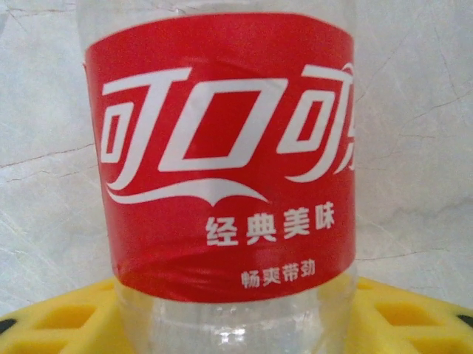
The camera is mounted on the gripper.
(1) How wide do my fingers need to spread to hold the red label (mm)?
Solution: 57
(2) Work out how far the red label is from the camera's viewpoint. In mm, please.
Solution: 54
